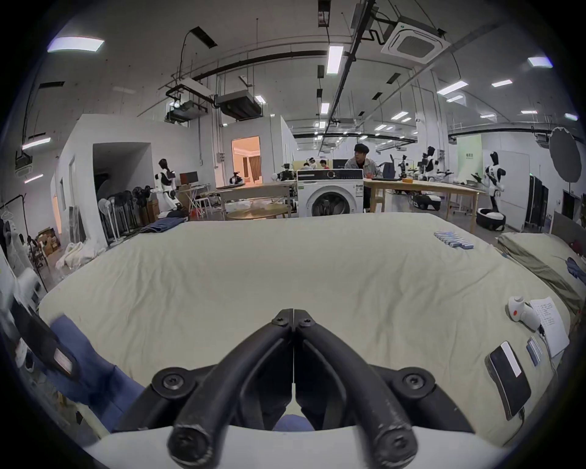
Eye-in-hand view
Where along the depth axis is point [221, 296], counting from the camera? The depth is 37.9cm.
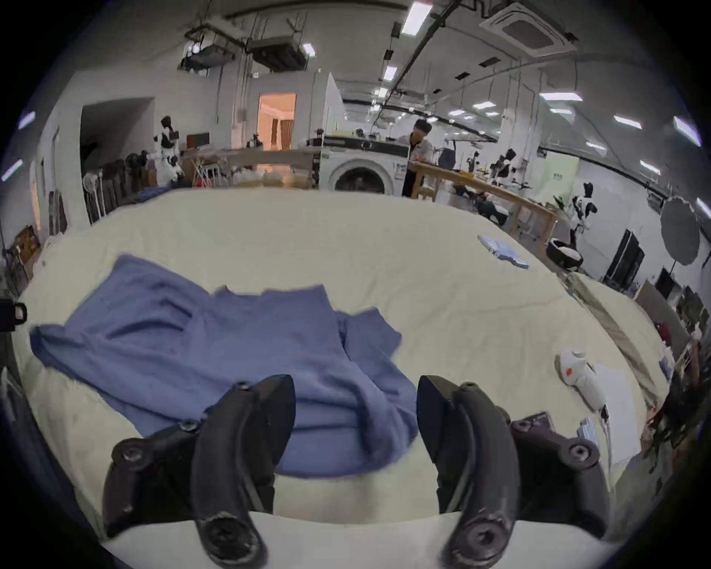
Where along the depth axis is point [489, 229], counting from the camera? The depth is 76.6cm.
